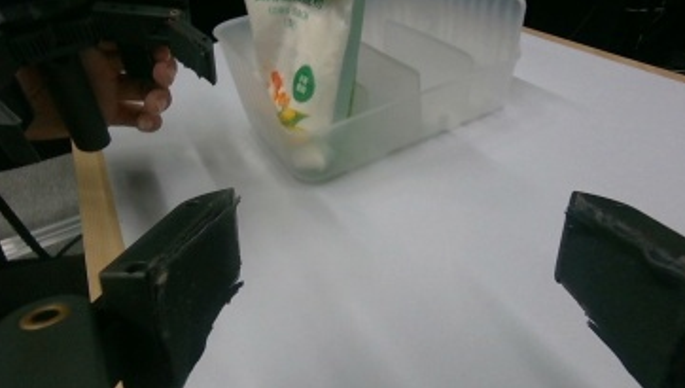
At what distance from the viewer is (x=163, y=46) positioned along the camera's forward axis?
0.829 ft

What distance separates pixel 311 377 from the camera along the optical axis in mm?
200

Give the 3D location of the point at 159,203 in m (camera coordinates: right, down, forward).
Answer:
(-0.139, 0.007, 0.316)

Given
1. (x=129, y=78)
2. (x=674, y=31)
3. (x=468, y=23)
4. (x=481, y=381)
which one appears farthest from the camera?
(x=674, y=31)

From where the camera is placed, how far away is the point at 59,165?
1599mm

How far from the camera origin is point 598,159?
0.31 meters

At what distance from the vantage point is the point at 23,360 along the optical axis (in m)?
0.05

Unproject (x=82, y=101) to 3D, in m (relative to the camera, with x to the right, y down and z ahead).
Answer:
(-0.171, -0.061, 0.274)

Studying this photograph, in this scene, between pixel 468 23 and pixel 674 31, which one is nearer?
pixel 468 23

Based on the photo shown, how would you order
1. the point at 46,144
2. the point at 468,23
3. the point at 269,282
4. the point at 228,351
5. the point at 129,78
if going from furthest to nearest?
the point at 46,144 > the point at 468,23 > the point at 129,78 > the point at 269,282 > the point at 228,351

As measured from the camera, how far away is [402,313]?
223 mm

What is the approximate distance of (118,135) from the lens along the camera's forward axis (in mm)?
406

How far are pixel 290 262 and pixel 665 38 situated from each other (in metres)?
2.05

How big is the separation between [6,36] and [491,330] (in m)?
0.29

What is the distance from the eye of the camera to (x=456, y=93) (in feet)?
1.07

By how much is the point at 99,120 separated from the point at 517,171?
305mm

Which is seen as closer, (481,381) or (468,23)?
(481,381)

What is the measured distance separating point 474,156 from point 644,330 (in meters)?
0.27

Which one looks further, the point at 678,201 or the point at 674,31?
the point at 674,31

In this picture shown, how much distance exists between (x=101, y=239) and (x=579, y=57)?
1.642ft

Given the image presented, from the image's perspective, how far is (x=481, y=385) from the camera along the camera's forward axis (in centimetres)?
18.9

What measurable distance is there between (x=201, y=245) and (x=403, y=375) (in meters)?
0.15

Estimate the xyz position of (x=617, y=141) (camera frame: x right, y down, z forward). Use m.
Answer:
(0.224, -0.043, 0.325)
